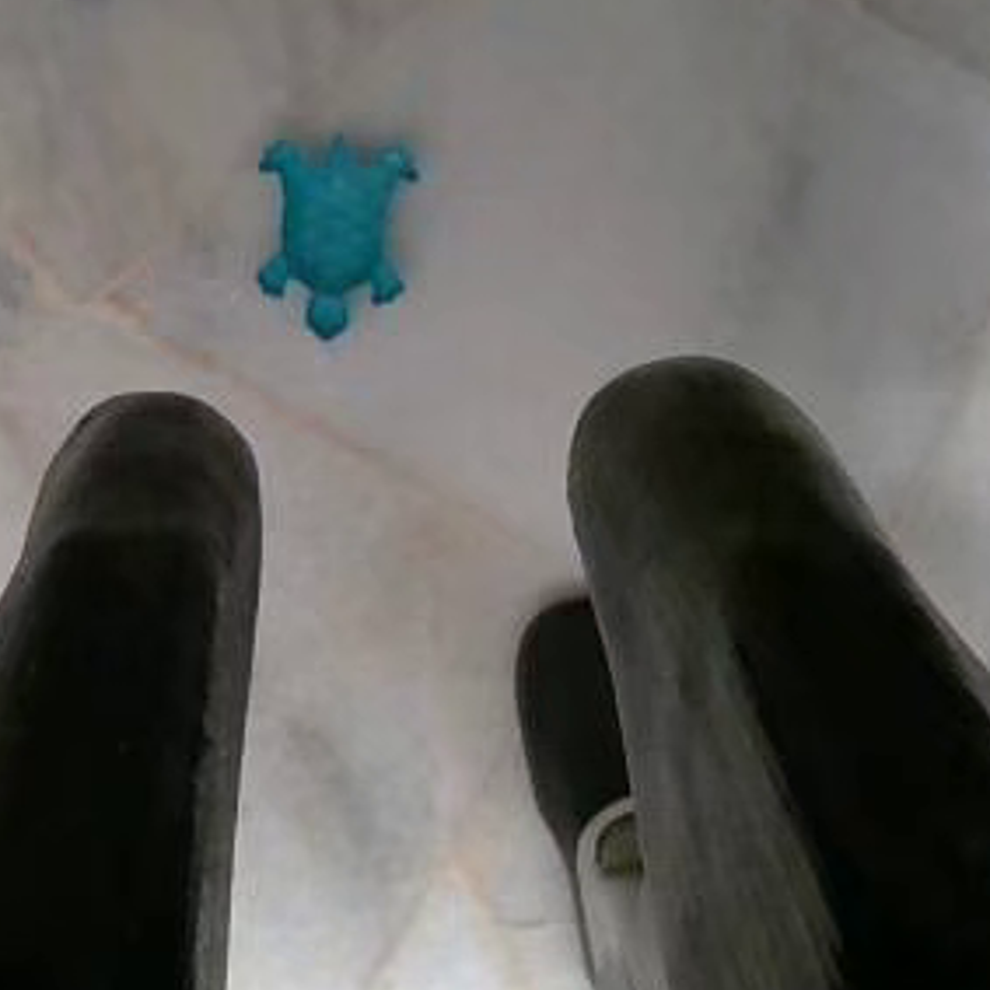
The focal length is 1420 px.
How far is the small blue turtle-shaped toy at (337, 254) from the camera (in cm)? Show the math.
Physical span ≈ 9.2 cm
Edge pixels: (335, 338), (341, 138)
Span in the image = √((341 - 335)² + (338 - 138)²) = 200 px
Distance = focal length · physical span / span in the image = 1420 · 9.2 / 200 = 65.3 cm
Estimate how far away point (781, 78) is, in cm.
65.4
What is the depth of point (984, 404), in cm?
64.6
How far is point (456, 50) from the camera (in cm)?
66.2
